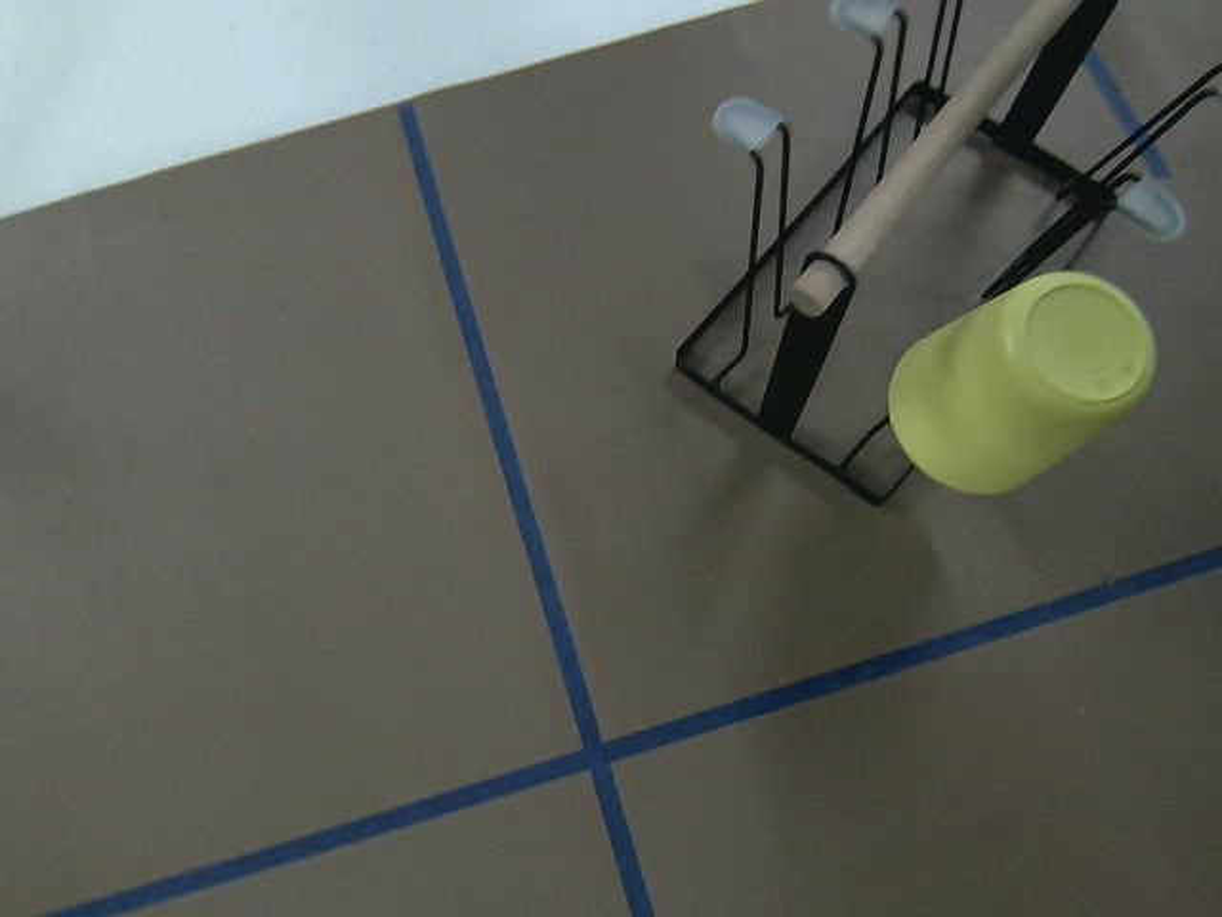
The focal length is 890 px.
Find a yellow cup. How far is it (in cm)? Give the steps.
Location: (1016, 383)
Edges: (906, 450), (1140, 313)
Span in pixels = sqrt((1140 - 906)^2 + (450 - 313)^2) = 271 px
True span ≈ 9.8 cm
Distance = focal length * true span / span in pixels = 890 * 9.8 / 271 = 32.2 cm
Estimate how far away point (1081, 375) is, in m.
0.305
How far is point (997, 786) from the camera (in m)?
0.417
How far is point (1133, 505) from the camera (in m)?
0.452
